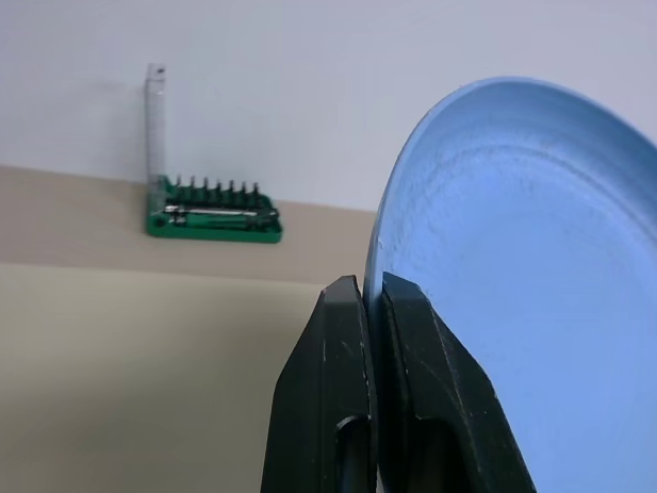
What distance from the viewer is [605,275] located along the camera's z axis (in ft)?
0.548

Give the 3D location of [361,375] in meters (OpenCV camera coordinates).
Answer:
(0.005, 0.020, 0.065)

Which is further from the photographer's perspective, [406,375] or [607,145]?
[607,145]

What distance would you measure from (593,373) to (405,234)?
0.284ft

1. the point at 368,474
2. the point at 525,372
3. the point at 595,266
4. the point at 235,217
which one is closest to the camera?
the point at 368,474

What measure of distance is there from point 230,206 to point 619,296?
0.423m

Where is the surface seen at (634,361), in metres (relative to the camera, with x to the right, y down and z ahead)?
(0.116, 0.044, 0.157)

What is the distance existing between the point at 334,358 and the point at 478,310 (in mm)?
77

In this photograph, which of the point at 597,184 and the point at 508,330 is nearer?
the point at 508,330

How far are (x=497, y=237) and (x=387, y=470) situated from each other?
97 mm

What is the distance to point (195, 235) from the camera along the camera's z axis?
46.2cm

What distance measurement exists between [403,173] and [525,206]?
0.213 ft

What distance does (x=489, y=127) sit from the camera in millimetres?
152

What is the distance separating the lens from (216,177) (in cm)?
56.0

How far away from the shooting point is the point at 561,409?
5.16 inches

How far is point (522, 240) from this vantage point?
150mm

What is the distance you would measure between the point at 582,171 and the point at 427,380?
0.501 ft

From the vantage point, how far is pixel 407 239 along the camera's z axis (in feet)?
0.403

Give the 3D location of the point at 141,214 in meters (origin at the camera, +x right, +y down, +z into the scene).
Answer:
(-0.213, -0.036, 0.476)

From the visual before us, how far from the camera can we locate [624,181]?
7.11 inches

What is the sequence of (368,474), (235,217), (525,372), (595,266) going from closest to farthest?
1. (368,474)
2. (525,372)
3. (595,266)
4. (235,217)

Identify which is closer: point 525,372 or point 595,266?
point 525,372

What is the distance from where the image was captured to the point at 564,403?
0.132 metres
